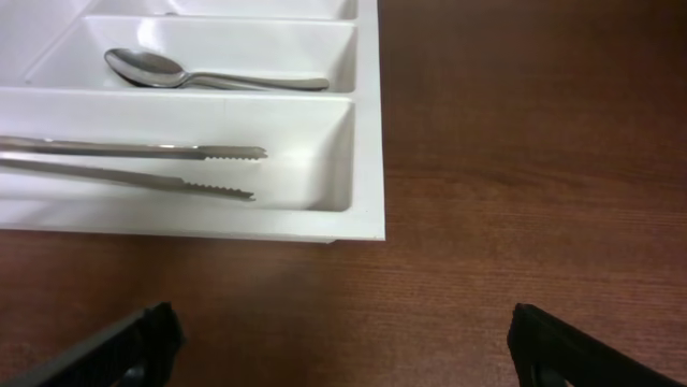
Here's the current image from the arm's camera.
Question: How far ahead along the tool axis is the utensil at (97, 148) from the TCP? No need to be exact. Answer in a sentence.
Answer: To be level with the utensil at (97, 148), the gripper must still advance 7 in.

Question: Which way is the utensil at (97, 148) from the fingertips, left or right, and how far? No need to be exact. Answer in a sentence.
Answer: I need to move sideways to line up with the utensil at (97, 148), and the move is 7 in to the left.

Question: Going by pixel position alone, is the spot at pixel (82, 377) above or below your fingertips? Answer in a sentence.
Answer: In the shot, the spot at pixel (82, 377) is below the fingertips.

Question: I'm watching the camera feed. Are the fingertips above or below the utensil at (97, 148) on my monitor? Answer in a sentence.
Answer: In the picture, the fingertips are below the utensil at (97, 148).

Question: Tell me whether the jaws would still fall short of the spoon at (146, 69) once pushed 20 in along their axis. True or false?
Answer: false

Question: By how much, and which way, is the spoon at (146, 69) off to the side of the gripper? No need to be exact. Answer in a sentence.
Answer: The left-right offset of the spoon at (146, 69) with respect to the end effector is 7 in to the left.

